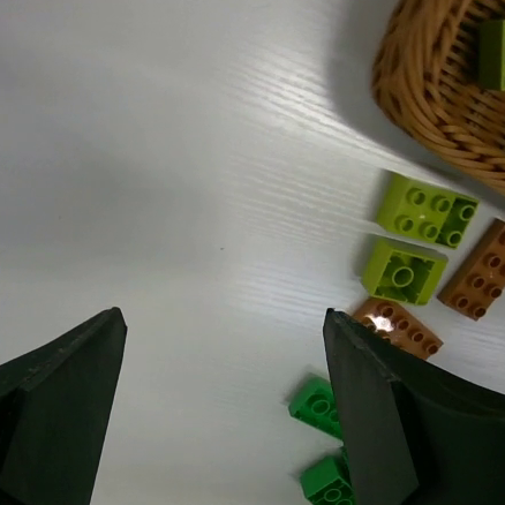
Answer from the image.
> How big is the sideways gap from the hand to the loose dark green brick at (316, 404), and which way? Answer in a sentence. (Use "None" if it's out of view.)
For the fingers to line up with the loose dark green brick at (316, 404), the hand should shift 0.058 meters right.
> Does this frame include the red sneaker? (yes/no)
No.
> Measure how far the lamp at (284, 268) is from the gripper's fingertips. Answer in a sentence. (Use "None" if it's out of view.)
None
